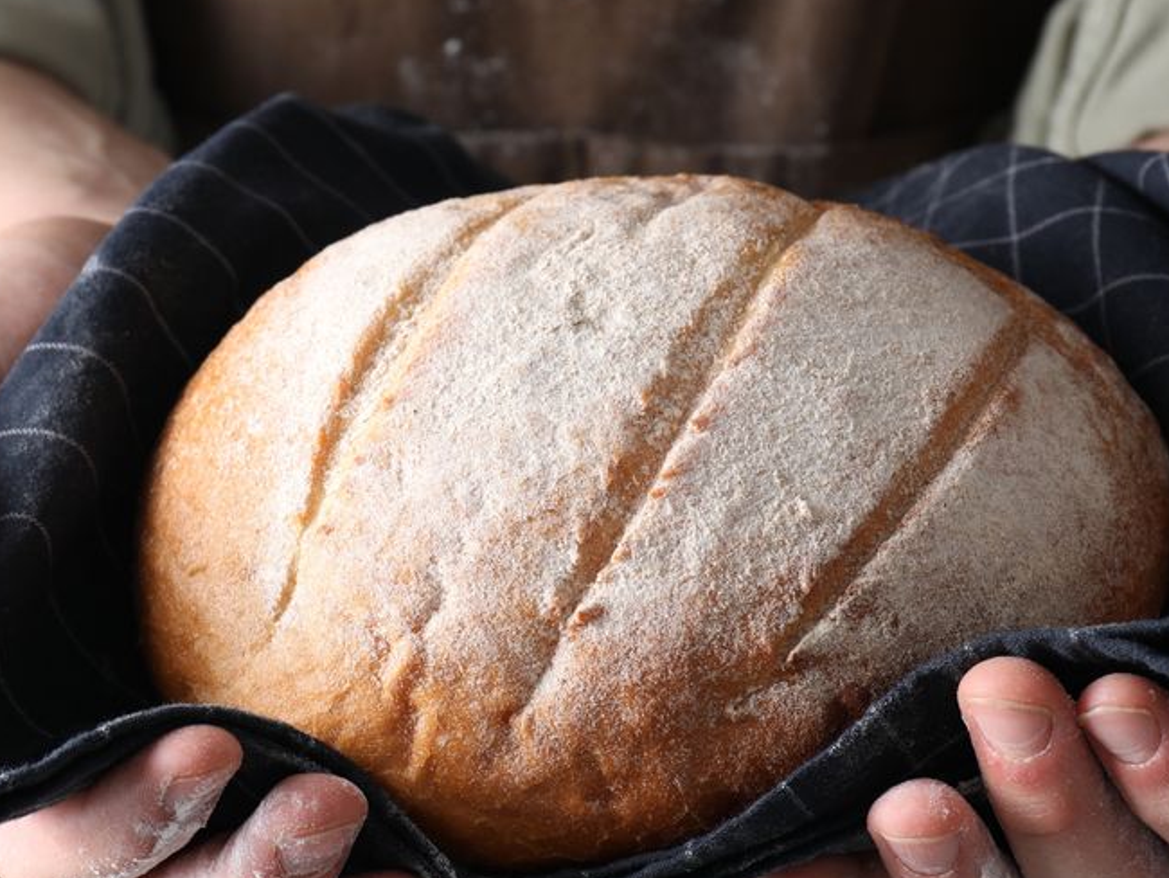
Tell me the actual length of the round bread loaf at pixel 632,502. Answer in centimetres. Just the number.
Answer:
19.4
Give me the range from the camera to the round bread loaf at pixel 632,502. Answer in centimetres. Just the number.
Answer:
57.3
